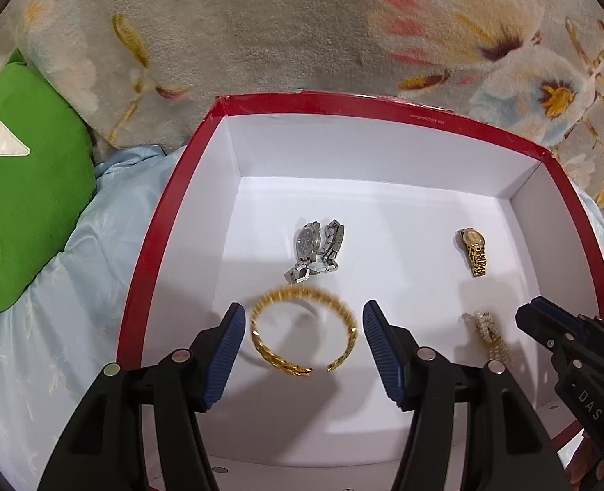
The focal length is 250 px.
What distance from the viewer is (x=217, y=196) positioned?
177 millimetres

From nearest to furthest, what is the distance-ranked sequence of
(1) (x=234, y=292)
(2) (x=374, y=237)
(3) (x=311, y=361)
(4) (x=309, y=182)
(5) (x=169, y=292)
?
(5) (x=169, y=292) → (3) (x=311, y=361) → (1) (x=234, y=292) → (2) (x=374, y=237) → (4) (x=309, y=182)

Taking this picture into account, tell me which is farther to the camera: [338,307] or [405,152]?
[405,152]

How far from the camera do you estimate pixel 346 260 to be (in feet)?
0.63

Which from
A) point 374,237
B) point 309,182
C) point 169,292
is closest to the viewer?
point 169,292

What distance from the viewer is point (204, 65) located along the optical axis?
0.590 feet

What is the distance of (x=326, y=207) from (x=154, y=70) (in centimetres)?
22.1

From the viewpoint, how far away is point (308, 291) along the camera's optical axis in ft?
0.59

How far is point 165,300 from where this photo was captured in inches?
4.38

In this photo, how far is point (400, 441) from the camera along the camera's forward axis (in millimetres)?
126

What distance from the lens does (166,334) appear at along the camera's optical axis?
110 mm

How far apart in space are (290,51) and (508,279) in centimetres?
29.8

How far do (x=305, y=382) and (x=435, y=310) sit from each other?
112 mm

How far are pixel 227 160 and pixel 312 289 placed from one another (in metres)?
0.12

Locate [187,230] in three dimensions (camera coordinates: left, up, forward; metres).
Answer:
(0.066, 0.008, 0.136)

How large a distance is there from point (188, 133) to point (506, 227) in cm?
37.9

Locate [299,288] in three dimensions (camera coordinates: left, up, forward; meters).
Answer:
(0.002, -0.031, 0.180)

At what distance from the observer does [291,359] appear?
0.16 metres

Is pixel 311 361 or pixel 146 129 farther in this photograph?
pixel 146 129

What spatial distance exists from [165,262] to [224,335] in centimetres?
5.2

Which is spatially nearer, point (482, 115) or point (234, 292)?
point (234, 292)

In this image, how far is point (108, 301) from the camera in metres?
0.17

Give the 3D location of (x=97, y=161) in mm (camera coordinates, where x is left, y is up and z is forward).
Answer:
(286, 114, 251)
